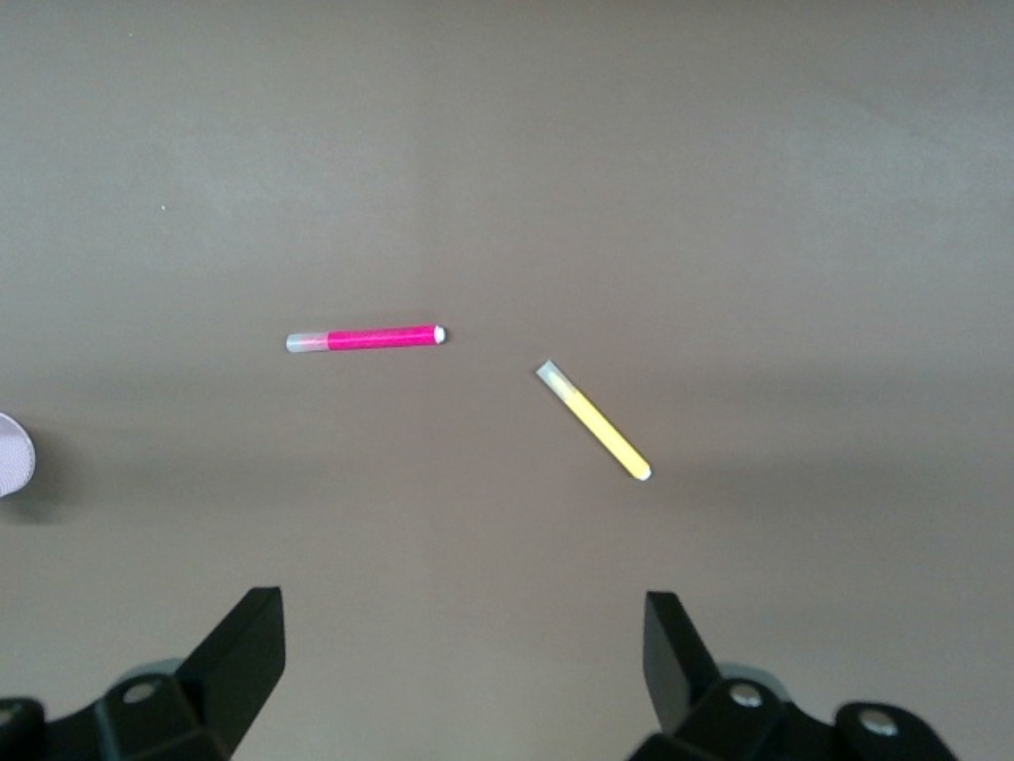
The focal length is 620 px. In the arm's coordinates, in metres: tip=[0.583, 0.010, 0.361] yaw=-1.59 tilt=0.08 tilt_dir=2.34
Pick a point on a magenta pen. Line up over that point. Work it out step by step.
Magenta pen: pixel (417, 333)
Where the gripper would land: (519, 378)
Error right in the image: about -0.085 m
Error up in the image: about 0.039 m
Image right, in the arm's axes = (cos(yaw), sin(yaw)) = (cos(-1.59), sin(-1.59)) = (-0.019, -1.000)
Image up, in the arm's axes = (-sin(yaw), cos(yaw)) = (1.000, -0.019)
Move = error right * image right + error up * image up = -0.085 * (-0.019, -1.000) + 0.039 * (1.000, -0.019) = (0.041, 0.084) m
Goal = tip + move = (0.583, 0.010) + (0.041, 0.084) = (0.624, 0.094) m
Length of the move = sqrt(0.041^2 + 0.084^2) = 0.093 m
Already lined up (within 0.02 m)? 0.093 >= 0.02, so no
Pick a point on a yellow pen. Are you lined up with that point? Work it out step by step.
Yellow pen: pixel (550, 373)
Where the gripper would land: (519, 378)
Error right in the image: about 0.026 m
Error up in the image: about 0.004 m
Image right, in the arm's axes = (cos(yaw), sin(yaw)) = (cos(-1.59), sin(-1.59)) = (-0.019, -1.000)
Image up, in the arm's axes = (-sin(yaw), cos(yaw)) = (1.000, -0.019)
Move = error right * image right + error up * image up = 0.026 * (-0.019, -1.000) + 0.004 * (1.000, -0.019) = (0.004, -0.026) m
Goal = tip + move = (0.583, 0.010) + (0.004, -0.026) = (0.587, -0.016) m
Length of the move = sqrt(0.004^2 + (-0.026)^2) = 0.026 m
Lined up (within 0.02 m)? 0.026 >= 0.02, so no
